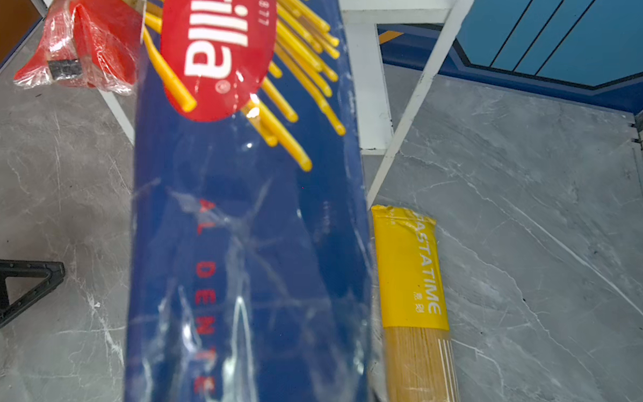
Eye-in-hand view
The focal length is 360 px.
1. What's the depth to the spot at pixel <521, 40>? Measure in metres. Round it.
0.62 m.
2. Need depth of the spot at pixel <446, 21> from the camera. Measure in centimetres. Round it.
26 cm.
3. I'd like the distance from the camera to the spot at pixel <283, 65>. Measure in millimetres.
84 mm.
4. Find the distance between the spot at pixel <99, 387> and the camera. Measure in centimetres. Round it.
44 cm.
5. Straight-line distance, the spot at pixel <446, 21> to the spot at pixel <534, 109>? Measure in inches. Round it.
19 in.
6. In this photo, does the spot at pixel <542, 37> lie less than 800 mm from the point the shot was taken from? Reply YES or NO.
YES.
